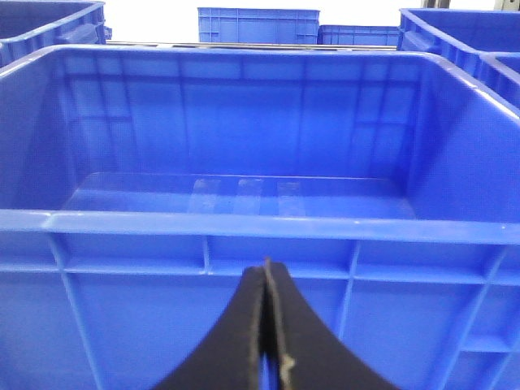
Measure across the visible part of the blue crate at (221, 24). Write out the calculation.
Physical size ≈ 41.7 cm
Edge pixels: (199, 24), (317, 27)
Size in the image = √((317 - 199)² + (27 - 24)²) = 118 px
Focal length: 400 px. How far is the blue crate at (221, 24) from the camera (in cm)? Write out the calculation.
Depth = focal length · physical size / size in the image = 400 · 41.7 / 118 = 141.4 cm
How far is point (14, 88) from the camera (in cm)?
36.5
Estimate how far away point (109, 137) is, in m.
0.492
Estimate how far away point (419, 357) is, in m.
0.226
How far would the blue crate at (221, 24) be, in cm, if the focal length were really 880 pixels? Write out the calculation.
Depth = focal length · physical size / size in the image = 880 · 41.7 / 118 = 311.0 cm
